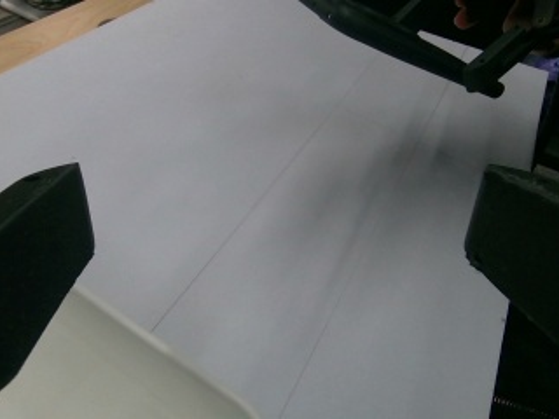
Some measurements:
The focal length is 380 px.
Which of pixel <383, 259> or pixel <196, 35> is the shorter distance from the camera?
Between pixel <383, 259> and pixel <196, 35>, the one more in the foreground is pixel <383, 259>.
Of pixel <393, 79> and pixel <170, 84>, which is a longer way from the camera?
Checking pixel <393, 79> against pixel <170, 84>, the farther from the camera turns out to be pixel <393, 79>.
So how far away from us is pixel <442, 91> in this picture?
Measured from the camera, pixel <442, 91> is 46.5 centimetres away.
